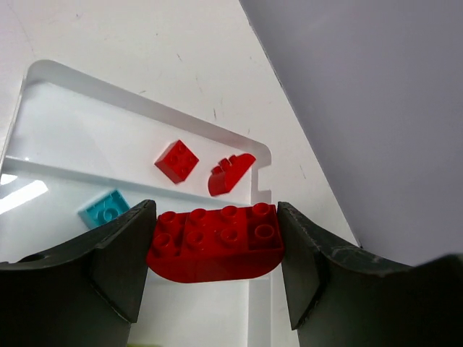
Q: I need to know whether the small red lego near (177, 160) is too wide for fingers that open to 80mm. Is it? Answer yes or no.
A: No.
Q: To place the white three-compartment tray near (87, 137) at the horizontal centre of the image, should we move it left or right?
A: right
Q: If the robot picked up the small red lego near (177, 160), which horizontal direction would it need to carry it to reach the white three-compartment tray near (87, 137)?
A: left
